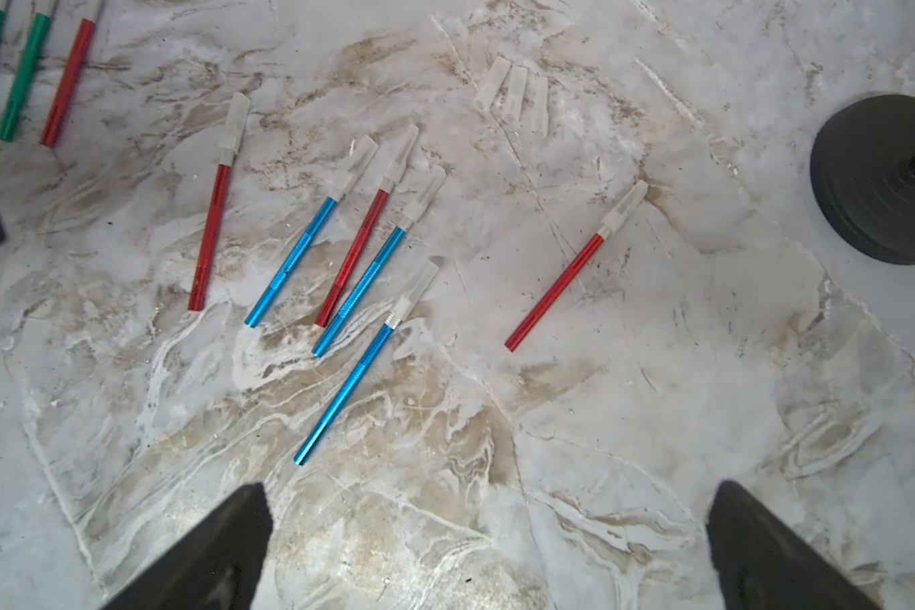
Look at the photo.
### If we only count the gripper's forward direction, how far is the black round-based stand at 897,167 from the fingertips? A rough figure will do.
Around 24 centimetres to go.

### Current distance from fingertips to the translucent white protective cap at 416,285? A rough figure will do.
roughly 21 centimetres

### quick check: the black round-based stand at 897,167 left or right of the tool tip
That's right.

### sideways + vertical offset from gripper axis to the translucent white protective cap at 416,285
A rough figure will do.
It's 5 centimetres to the left and 6 centimetres down in the gripper's frame.

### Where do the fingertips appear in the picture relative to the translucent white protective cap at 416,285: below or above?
In the picture, the fingertips are below the translucent white protective cap at 416,285.

